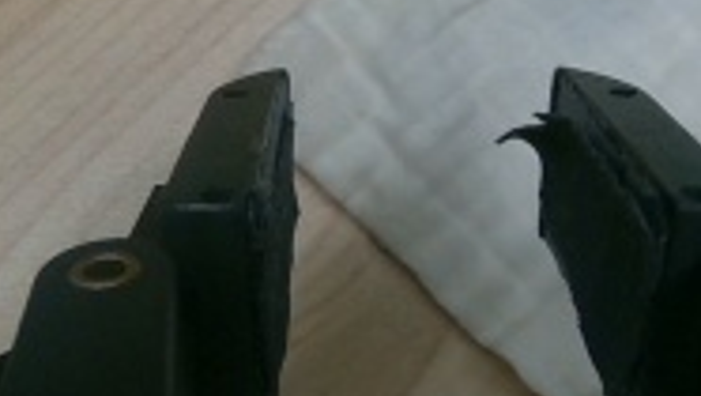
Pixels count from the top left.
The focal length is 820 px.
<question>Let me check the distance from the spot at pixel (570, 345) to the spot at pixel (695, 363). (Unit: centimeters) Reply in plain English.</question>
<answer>They're about 4.3 cm apart.</answer>
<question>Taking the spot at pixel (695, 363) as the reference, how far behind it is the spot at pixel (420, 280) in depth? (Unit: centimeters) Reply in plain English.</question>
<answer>Approximately 4.6 cm.</answer>
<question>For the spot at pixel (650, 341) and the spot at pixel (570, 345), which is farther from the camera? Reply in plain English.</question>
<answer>Probably the spot at pixel (570, 345).</answer>
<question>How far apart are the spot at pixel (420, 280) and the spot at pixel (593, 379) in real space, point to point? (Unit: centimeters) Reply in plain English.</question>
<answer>I'd say 2.9 cm.</answer>
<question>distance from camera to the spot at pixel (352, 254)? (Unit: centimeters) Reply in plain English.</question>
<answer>12.5 cm, roughly.</answer>
